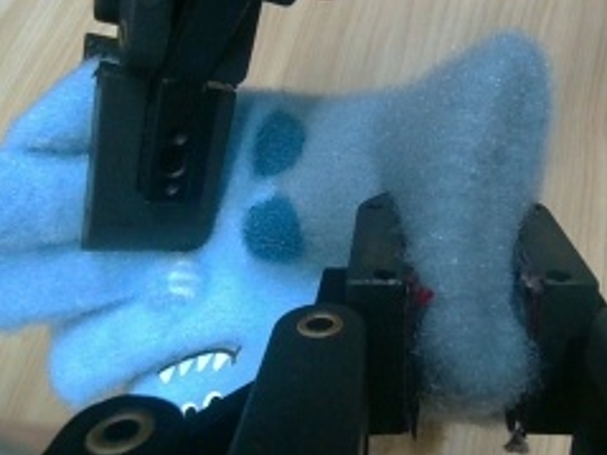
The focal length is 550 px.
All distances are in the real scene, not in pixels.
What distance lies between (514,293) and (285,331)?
34mm

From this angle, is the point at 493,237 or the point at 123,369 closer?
the point at 493,237

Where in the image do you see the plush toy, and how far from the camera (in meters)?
(361, 191), 0.103 meters

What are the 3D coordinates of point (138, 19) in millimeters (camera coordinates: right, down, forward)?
(-32, -42, 117)

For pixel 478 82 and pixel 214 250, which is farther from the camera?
pixel 214 250

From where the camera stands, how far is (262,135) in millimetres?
129

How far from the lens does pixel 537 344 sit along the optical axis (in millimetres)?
74

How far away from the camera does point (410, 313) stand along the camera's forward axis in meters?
0.080

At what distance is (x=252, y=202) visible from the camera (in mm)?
133

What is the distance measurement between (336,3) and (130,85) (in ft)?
0.682

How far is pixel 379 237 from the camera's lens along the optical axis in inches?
3.42

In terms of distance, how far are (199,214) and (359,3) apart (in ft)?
0.669

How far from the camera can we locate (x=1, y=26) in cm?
43.9

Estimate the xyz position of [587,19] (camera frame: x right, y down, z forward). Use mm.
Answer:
(130, -96, 232)

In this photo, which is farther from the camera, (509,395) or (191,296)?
(191,296)

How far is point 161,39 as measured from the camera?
119 millimetres

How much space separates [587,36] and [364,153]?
0.184 metres

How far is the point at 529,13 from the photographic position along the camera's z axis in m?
0.246
